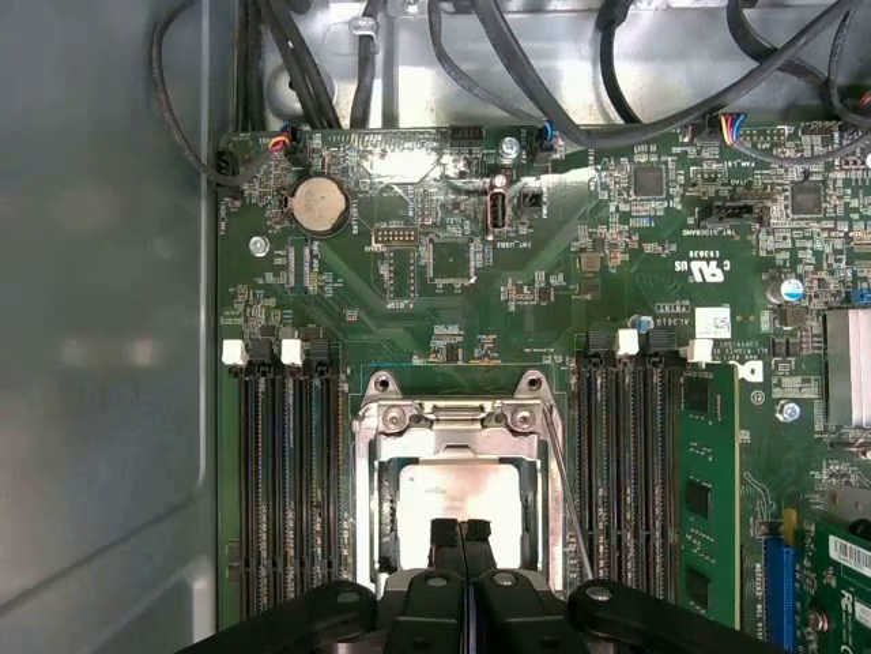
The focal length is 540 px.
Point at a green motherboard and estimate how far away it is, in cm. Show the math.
Location: (663, 275)
Opposite edges: (218, 380), (826, 390)
Size in pixels = sqrt((826 - 218)^2 + (390 - 380)^2) = 608 px
Physical size ≈ 22.4 cm
Distance = focal length * physical size / size in pixels = 540 * 22.4 / 608 = 19.9 cm
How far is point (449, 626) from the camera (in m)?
0.09
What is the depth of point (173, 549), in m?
0.17
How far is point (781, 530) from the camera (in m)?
0.19
